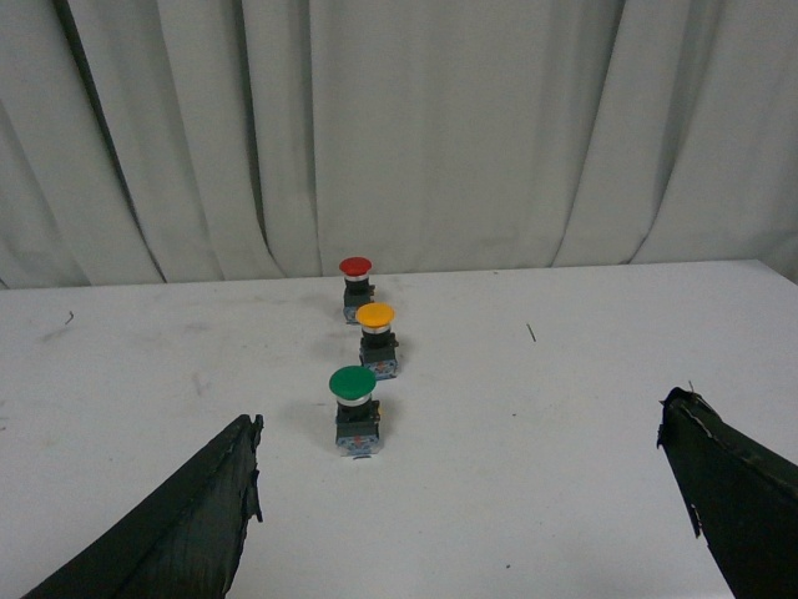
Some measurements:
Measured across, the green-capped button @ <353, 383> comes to 3.7 cm.
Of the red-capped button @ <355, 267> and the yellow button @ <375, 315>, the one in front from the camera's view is the yellow button.
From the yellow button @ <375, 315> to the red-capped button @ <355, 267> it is 11.5 cm.
